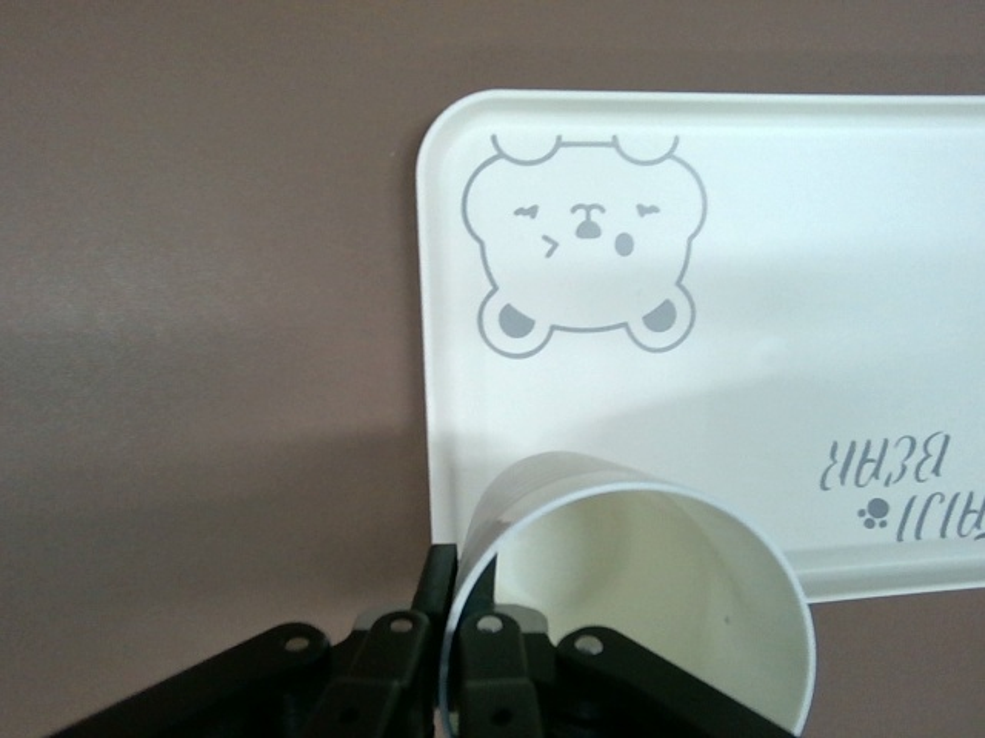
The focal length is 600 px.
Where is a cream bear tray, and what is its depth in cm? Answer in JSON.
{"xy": [716, 292], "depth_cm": 25.7}
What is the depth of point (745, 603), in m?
0.154
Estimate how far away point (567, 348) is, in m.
0.252
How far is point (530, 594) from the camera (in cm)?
20.1
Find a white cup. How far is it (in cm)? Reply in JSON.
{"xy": [596, 541], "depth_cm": 20.2}
